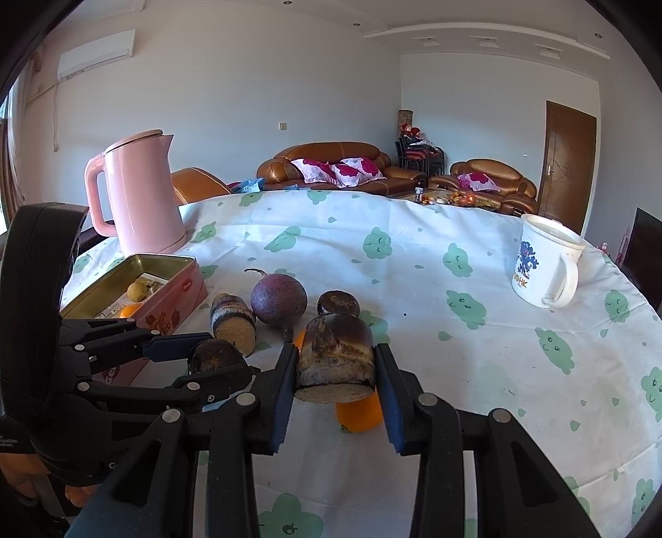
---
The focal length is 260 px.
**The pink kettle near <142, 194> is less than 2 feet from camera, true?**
yes

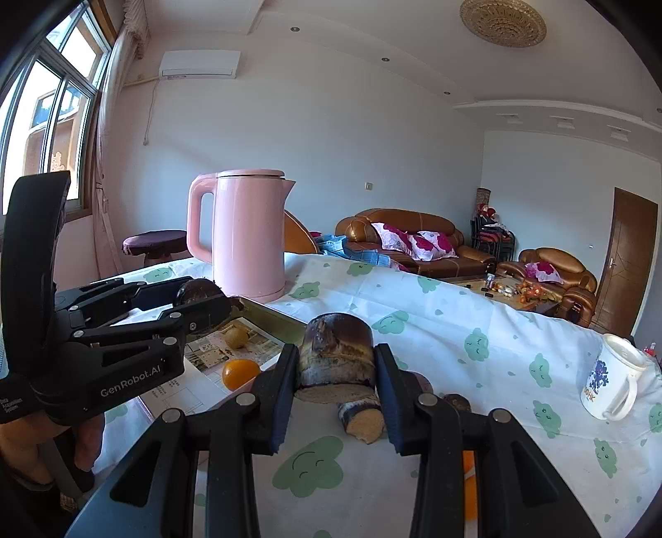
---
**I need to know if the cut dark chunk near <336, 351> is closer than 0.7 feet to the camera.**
yes

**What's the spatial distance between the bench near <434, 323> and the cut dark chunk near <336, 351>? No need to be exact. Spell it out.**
one foot

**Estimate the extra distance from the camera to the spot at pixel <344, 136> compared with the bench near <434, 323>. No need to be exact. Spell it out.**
seven feet

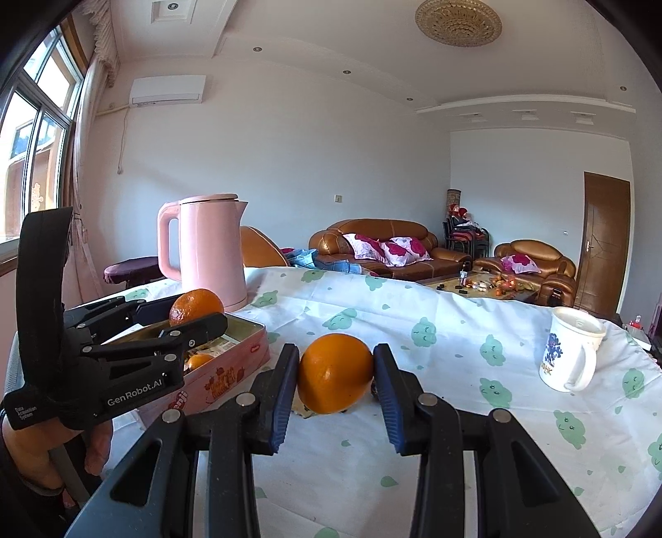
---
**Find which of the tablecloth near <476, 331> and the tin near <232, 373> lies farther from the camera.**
the tablecloth

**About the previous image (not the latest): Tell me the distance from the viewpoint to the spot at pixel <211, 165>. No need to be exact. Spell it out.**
seven feet

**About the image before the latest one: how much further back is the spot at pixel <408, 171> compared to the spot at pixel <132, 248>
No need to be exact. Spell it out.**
five feet

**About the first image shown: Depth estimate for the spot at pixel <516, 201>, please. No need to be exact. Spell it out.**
eight feet

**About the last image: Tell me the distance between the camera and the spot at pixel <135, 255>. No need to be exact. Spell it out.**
six feet

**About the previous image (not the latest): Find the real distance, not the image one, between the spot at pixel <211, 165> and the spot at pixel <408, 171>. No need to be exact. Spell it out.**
eight feet

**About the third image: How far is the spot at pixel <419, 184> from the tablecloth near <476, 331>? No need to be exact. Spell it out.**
thirteen feet

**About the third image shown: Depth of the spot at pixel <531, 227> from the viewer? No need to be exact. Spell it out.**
ten feet

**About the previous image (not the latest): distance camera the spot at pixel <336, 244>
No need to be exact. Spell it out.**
five feet

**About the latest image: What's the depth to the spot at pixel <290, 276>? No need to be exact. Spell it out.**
two feet

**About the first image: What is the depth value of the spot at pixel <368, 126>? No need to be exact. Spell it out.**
eleven feet

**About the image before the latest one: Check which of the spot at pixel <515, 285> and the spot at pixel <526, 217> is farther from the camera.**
the spot at pixel <526, 217>

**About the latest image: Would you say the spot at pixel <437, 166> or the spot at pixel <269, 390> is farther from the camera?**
the spot at pixel <437, 166>

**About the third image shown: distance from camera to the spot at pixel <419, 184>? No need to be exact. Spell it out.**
twelve feet

